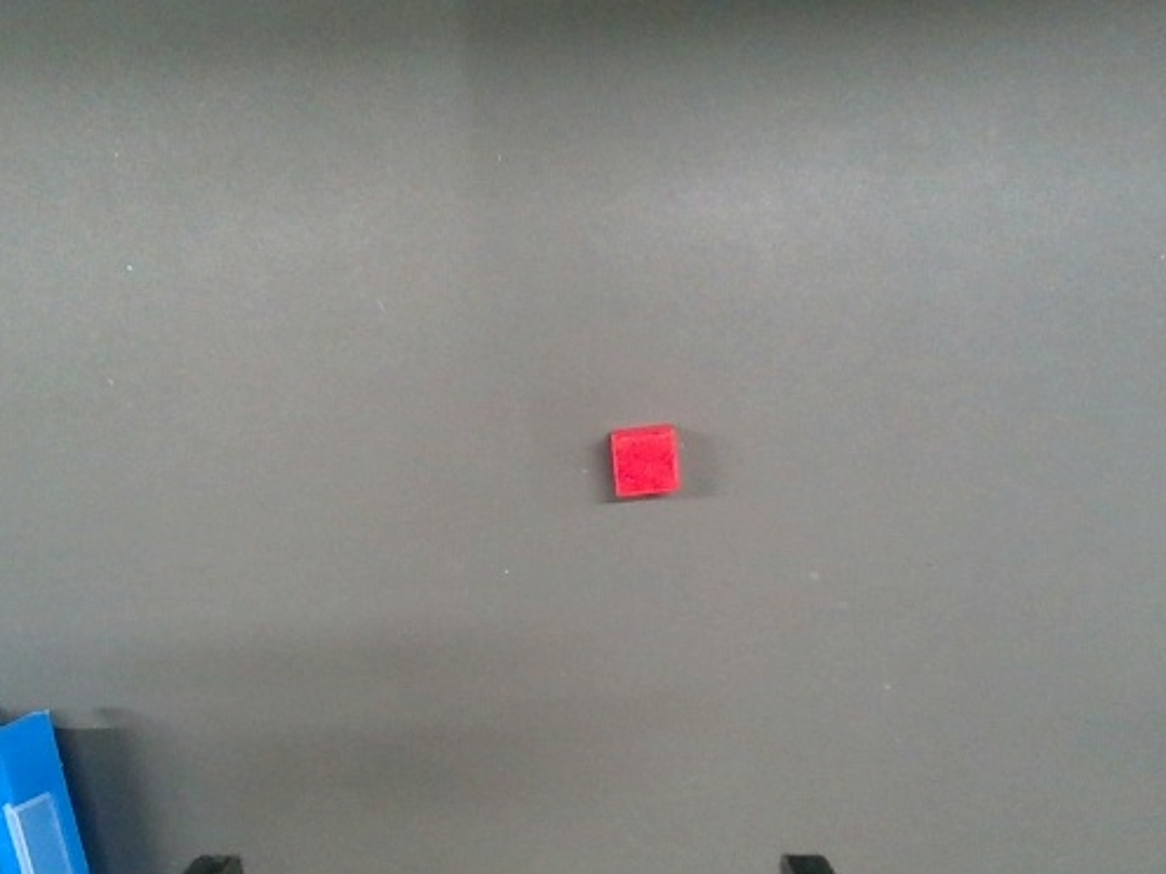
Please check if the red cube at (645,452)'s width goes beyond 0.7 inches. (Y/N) Y
